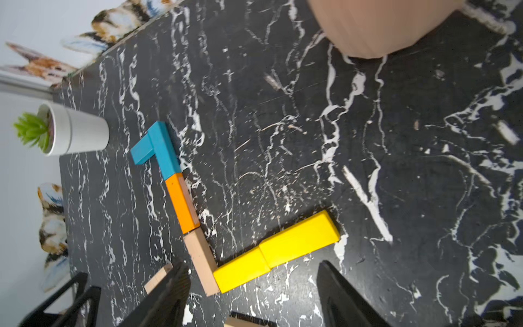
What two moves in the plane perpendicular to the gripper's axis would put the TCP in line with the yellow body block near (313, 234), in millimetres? Right: 63 mm, down: 63 mm.
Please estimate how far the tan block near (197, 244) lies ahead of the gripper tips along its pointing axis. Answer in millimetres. 136 mm.
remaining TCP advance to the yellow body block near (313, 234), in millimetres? 84 mm.
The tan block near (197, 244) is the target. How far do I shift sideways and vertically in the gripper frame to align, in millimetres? Left: 88 mm, down: 137 mm.
